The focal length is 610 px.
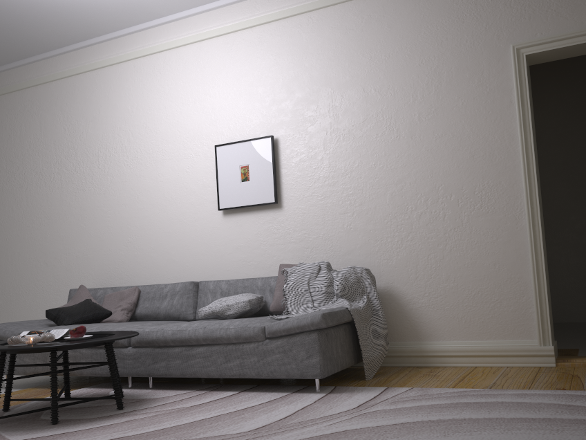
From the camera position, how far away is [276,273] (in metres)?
5.12

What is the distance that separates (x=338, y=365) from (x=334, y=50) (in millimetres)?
2564

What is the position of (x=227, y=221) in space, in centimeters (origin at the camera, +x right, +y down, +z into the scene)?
(-57, 1, 537)

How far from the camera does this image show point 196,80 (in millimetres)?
5603

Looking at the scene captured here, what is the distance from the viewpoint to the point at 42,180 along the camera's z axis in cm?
642

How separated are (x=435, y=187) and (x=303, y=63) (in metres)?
1.54

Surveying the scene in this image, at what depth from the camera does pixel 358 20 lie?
16.1 ft

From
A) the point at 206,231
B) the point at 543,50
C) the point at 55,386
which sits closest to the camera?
the point at 55,386

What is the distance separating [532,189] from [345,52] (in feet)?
5.98

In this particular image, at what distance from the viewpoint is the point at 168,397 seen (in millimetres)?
3903

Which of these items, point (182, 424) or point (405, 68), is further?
point (405, 68)

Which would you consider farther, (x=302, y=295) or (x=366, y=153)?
(x=366, y=153)

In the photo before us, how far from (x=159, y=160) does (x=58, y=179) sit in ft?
4.24

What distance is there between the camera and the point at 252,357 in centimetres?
386

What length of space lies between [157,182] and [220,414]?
2.94 meters

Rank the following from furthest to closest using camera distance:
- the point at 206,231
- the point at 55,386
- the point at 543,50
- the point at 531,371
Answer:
the point at 206,231
the point at 543,50
the point at 531,371
the point at 55,386

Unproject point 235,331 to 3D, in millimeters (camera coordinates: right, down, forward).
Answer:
(-369, 716, 3918)

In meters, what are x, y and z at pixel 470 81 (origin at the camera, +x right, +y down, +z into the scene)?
(1.30, -1.01, 4.49)

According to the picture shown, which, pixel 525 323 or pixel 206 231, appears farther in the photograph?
pixel 206 231

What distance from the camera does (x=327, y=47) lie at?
503 cm

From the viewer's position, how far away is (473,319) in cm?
438

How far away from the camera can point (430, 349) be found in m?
4.47

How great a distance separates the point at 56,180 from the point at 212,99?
2.00m
